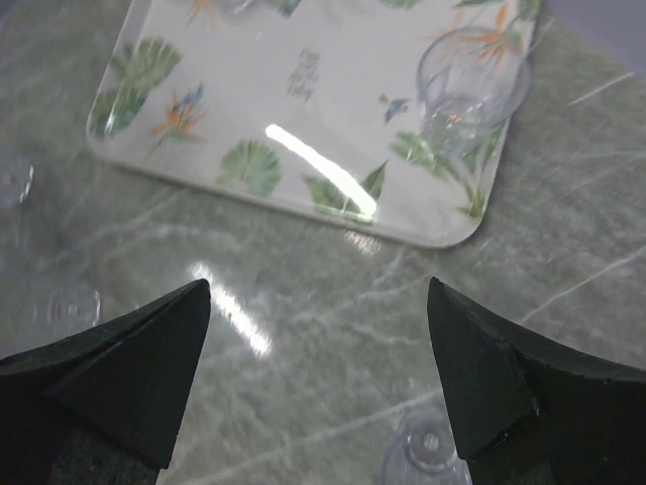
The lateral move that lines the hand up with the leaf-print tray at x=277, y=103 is 5.5 centimetres left.
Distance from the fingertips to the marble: 25.6 centimetres.
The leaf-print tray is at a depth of 42.7 centimetres.
